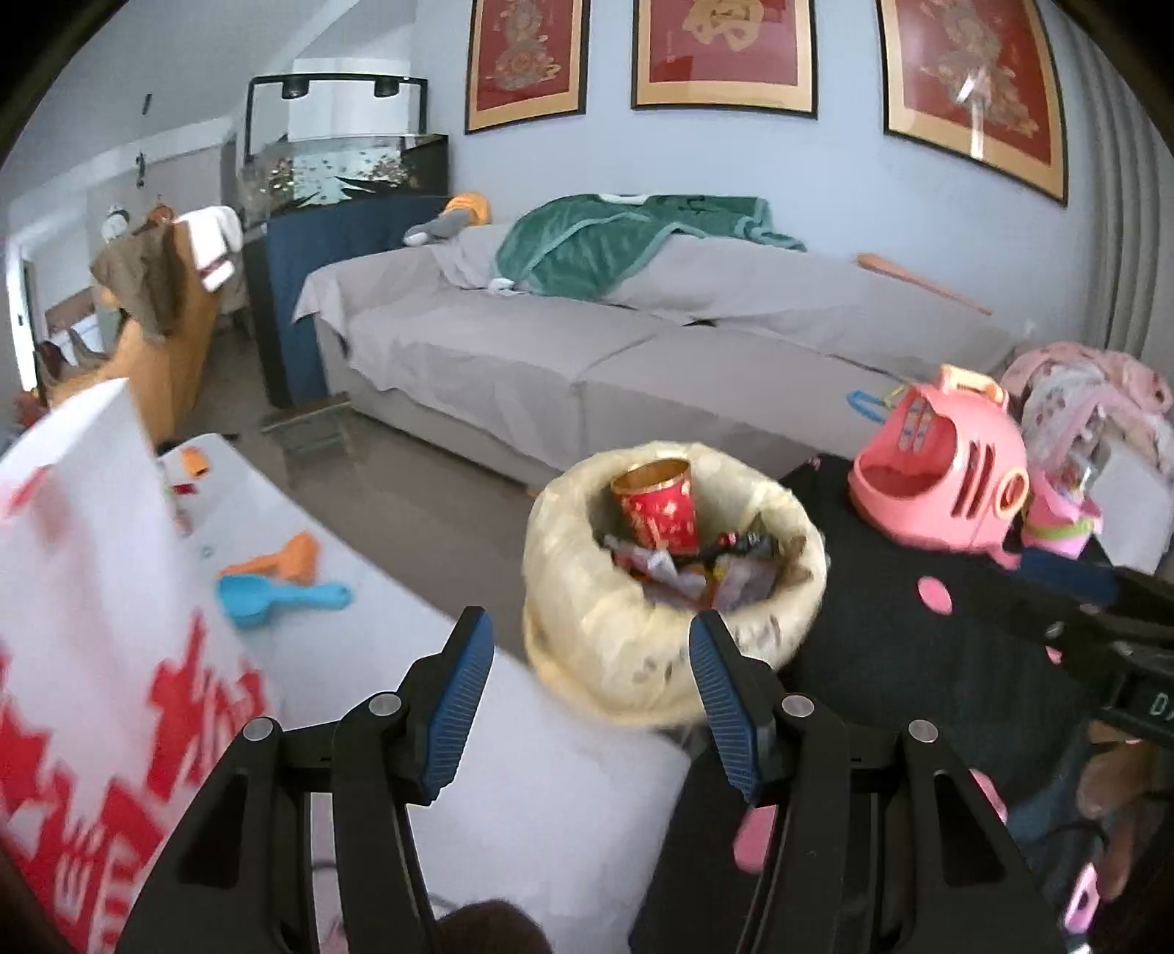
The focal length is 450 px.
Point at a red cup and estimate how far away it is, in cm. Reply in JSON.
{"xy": [654, 494], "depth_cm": 37.5}
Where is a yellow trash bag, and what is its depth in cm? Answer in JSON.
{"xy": [609, 650], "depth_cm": 27.1}
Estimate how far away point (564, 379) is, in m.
0.949
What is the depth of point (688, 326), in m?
1.216
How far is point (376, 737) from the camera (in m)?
0.065
